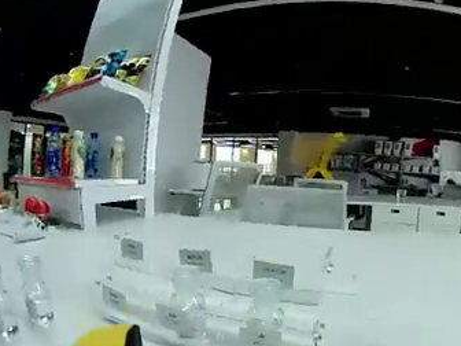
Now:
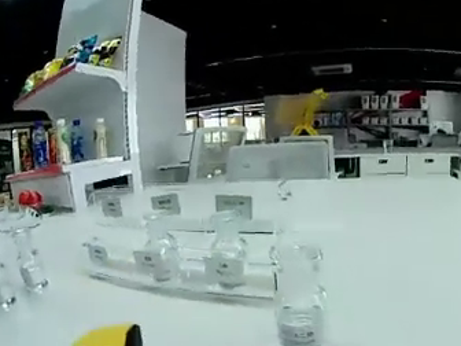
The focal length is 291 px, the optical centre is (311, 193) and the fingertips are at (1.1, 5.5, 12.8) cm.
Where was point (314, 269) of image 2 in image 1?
out of view
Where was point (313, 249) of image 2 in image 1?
out of view
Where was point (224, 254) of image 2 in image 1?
[260, 322]
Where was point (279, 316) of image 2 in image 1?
out of view
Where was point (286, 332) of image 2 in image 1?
out of view
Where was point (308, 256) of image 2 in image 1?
out of view
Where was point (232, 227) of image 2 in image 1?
[272, 296]
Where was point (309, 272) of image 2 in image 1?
out of view
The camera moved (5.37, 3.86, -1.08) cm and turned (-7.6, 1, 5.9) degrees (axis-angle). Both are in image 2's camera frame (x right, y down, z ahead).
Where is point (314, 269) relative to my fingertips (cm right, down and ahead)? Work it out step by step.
In image 1: out of view, so can't triangulate
Depth ≈ 21.4 cm
Right of the camera ≈ 0.3 cm
Down from the camera ≈ 5.8 cm
Offset = (right, down, depth) - fingertips = (0.3, 5.8, 21.4) - (1.1, 5.5, 12.8) = (-0.8, 0.3, 8.6) cm
Would closing now pinch that exact spot? no
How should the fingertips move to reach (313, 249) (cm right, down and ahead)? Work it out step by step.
In image 1: out of view, so can't triangulate
Depth ≈ 21.9 cm
Right of the camera = (x - centre x) * depth / focal length = (313 - 311) * 21.9 / 291 = 0.2 cm
Down from the camera = (y - centre y) * depth / focal length = (249 - 193) * 21.9 / 291 = 4.2 cm
Offset = (right, down, depth) - fingertips = (0.2, 4.2, 21.9) - (1.1, 5.5, 12.8) = (-0.9, -1.3, 9.1) cm
Would closing now pinch that exact spot? no
